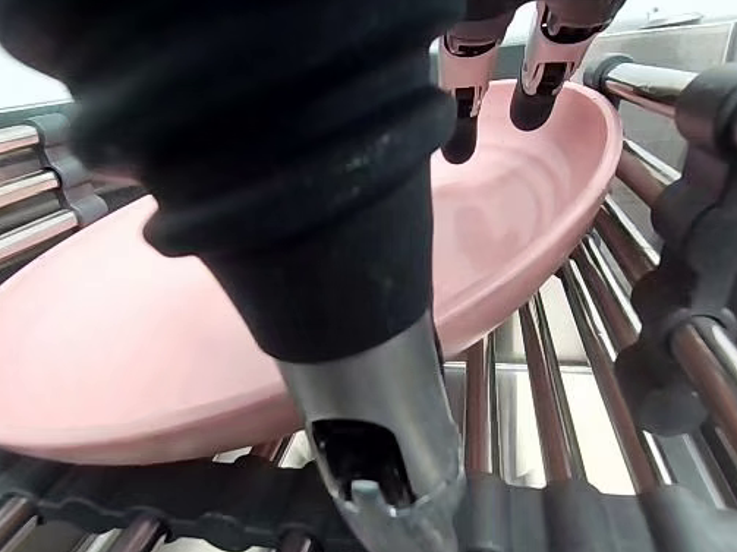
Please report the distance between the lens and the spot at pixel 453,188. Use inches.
The depth is 7.9 in.

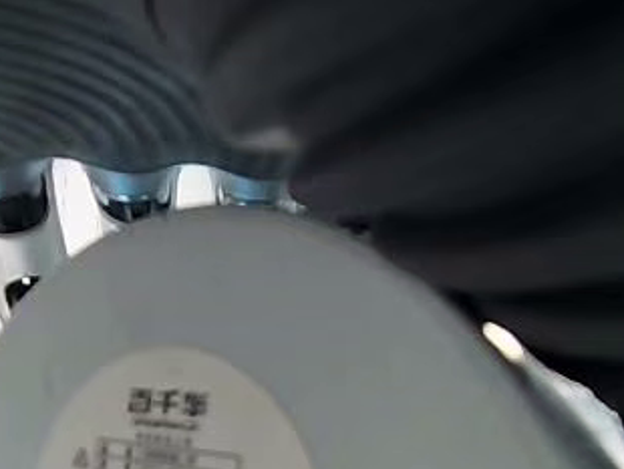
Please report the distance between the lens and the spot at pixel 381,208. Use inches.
The depth is 2.7 in.

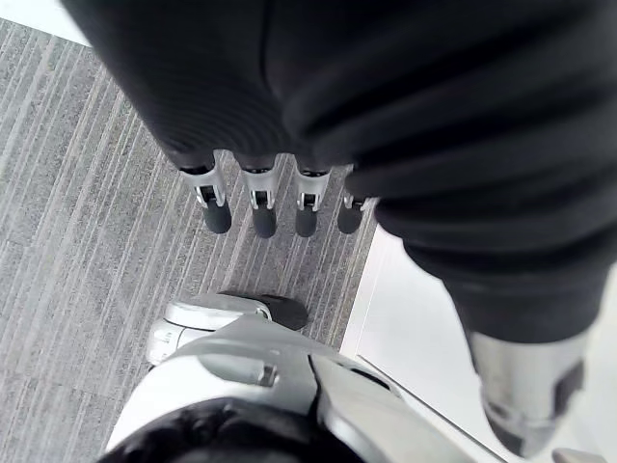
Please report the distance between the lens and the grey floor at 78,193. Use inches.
The depth is 21.1 in.

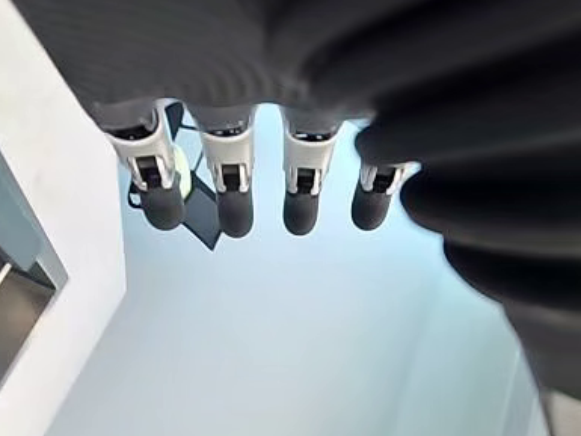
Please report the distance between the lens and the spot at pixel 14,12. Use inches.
The depth is 11.5 in.

